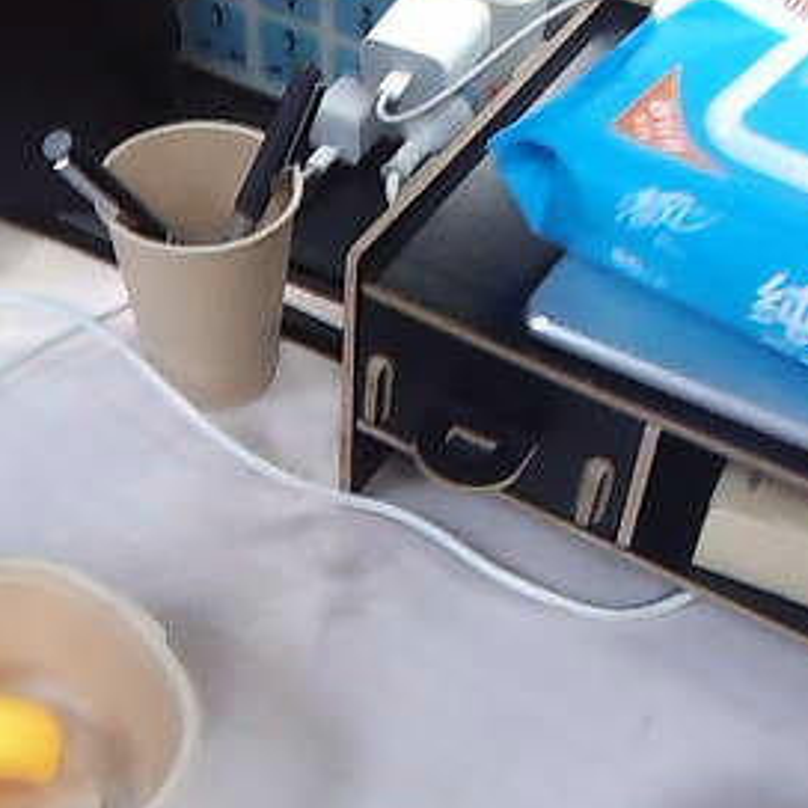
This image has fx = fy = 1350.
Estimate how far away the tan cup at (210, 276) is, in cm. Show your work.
Physical size ≈ 10.9 cm
Endpoints: (199, 124), (221, 406)
Size in the image = √((221 - 199)² + (406 - 124)²) = 283 px
Distance = focal length × physical size / size in the image = 1350 × 10.9 / 283 = 52.0 cm
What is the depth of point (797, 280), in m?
0.374
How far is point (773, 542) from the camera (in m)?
0.420
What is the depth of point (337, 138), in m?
0.550
